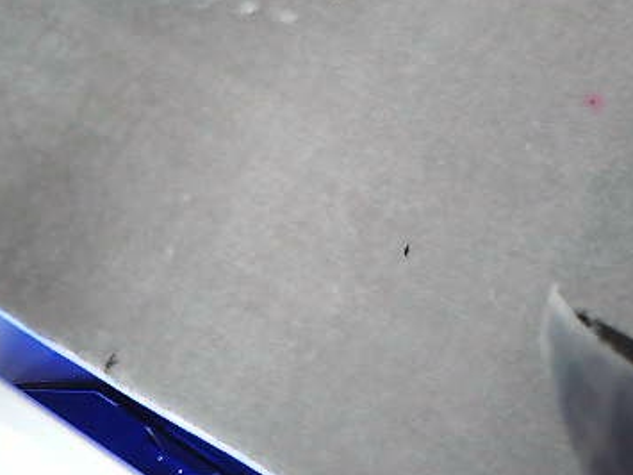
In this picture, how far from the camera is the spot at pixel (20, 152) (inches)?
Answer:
17.7 in.
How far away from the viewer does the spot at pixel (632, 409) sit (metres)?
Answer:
Roughly 0.112 m.
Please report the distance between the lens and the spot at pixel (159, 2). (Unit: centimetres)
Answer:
Maybe 47.5 cm.
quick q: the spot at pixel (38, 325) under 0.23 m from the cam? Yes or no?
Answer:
no
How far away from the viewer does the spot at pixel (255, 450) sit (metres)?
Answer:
It's roughly 0.398 m from the lens.
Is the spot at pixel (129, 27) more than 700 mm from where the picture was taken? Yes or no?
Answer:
no
